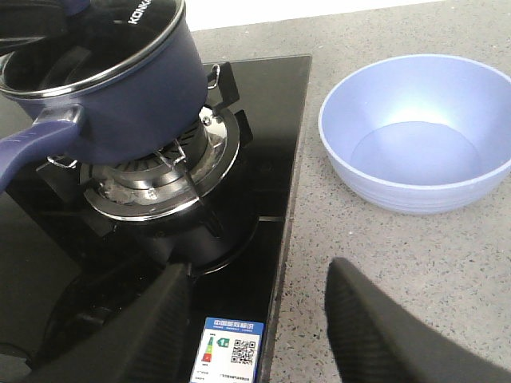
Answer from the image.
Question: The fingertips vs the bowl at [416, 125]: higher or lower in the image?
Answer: lower

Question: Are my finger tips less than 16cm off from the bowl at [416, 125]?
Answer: nope

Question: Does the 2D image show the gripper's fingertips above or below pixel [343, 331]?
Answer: above

